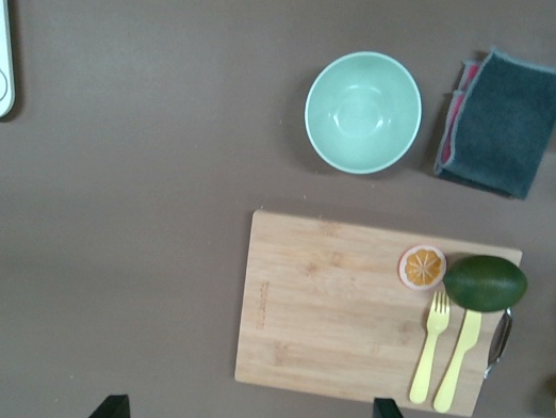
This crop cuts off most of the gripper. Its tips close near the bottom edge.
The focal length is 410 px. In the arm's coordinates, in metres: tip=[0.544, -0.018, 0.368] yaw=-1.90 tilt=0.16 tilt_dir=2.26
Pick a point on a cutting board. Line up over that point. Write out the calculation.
Cutting board: at (333, 324)
Where the gripper would land: (294, 234)
Error right in the image: about 0.050 m
Error up in the image: about -0.119 m
Image right, in the arm's axes = (cos(yaw), sin(yaw)) = (cos(-1.90), sin(-1.90)) = (-0.323, -0.946)
Image up, in the arm's axes = (-sin(yaw), cos(yaw)) = (0.946, -0.323)
Move = error right * image right + error up * image up = 0.050 * (-0.323, -0.946) + (-0.119) * (0.946, -0.323) = (-0.129, -0.009) m
Target = tip + move = (0.544, -0.018) + (-0.129, -0.009) = (0.415, -0.027) m
Distance to move = sqrt((-0.129)^2 + (-0.009)^2) = 0.129 m
Lined up before moving (within 0.02 m)? 0.129 >= 0.02, so no
